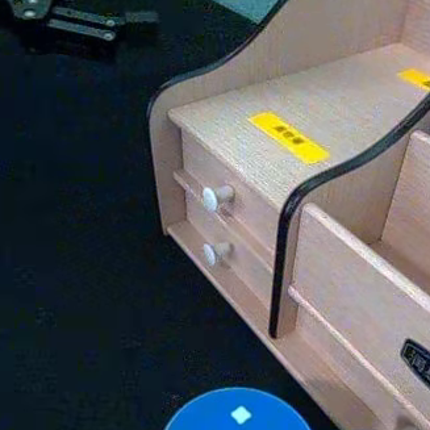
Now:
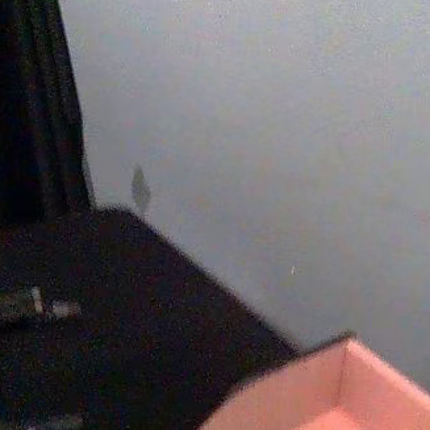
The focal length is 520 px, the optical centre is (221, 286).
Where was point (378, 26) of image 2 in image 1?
out of view
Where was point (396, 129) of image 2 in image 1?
out of view
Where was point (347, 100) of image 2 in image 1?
out of view
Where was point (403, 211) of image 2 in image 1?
out of view
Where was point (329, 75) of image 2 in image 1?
out of view
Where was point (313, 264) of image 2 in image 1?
out of view
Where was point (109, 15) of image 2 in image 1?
out of view
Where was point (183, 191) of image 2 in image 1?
out of view
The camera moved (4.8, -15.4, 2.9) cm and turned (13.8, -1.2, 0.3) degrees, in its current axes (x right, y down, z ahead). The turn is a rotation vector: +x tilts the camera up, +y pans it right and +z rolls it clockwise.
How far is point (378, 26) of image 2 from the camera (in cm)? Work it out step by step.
In image 1: out of view, so can't triangulate
Depth by eye ≈ 32.4 cm
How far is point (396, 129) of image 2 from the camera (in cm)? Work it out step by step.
In image 1: out of view, so can't triangulate
Depth by eye ≈ 33.8 cm
